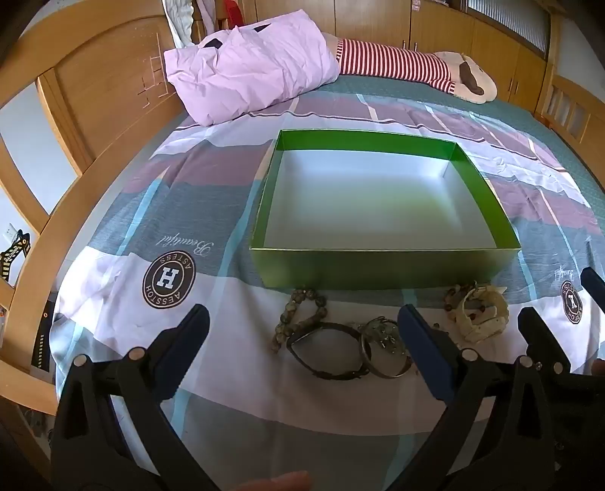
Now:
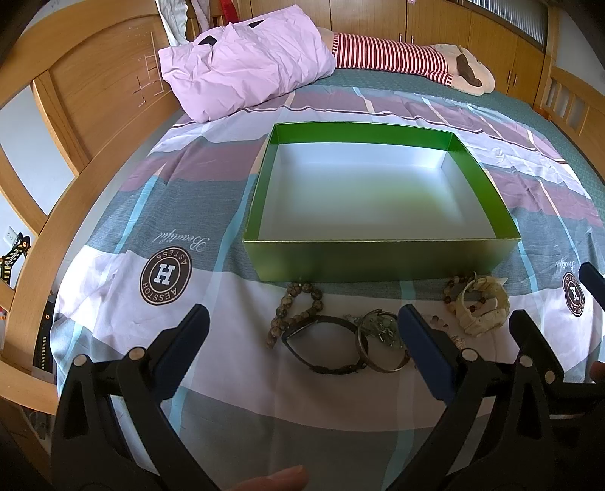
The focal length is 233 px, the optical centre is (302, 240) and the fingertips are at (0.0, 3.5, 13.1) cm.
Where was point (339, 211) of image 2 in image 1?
[343, 219]
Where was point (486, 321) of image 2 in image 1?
[486, 328]
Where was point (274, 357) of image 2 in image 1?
[278, 363]
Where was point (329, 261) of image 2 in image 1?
[333, 269]
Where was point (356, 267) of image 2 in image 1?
[360, 275]
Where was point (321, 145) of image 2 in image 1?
[326, 152]
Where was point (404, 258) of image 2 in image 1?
[406, 267]
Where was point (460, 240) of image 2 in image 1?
[461, 250]
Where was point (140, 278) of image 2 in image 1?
[143, 281]
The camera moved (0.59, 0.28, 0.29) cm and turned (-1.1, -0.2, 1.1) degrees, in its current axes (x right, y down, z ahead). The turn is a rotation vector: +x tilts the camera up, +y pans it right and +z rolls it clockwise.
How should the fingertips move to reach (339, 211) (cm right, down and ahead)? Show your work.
Match in image 1: (343, 219)
Lens distortion: small
Without the rotation = (343, 219) rotated by (1.1, 0.2, -1.1) degrees = (343, 214)
Shift in x = 343 − 339 = 4 px, too small to triangulate
Estimated depth ≈ 28.8 cm
Right of the camera = (x − centre x) × depth / focal length = (339 − 302) × 28.8 / 233 = 4.6 cm
Down from the camera = (y − centre y) × depth / focal length = (211 − 240) × 28.8 / 233 = -3.6 cm
Offset = (right, down, depth) − fingertips = (4.6, -3.6, 28.8) − (0.0, 3.5, 13.1) = (4.6, -7.1, 15.7) cm
Between the fingers? no
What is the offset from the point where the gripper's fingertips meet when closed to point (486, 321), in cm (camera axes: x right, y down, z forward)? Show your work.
Match in image 1: (486, 328)
Lens distortion: too large to triangulate
Estimated depth ≈ 17.0 cm
Right of the camera ≈ 18.7 cm
Down from the camera ≈ 8.2 cm
Offset = (right, down, depth) − fingertips = (18.7, 8.2, 17.0) − (0.0, 3.5, 13.1) = (18.7, 4.7, 3.9) cm
Between the fingers? no
